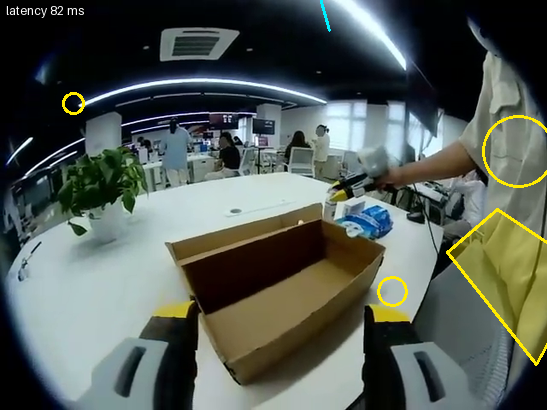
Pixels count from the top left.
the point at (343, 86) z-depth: 11.0ft
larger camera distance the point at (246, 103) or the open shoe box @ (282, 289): the point at (246, 103)
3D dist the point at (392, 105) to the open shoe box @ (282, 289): 16.5ft
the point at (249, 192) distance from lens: 2.7ft
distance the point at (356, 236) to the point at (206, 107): 21.5ft
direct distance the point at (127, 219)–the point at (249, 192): 1.9ft
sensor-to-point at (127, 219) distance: 1.7ft
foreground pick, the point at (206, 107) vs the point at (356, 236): the point at (356, 236)
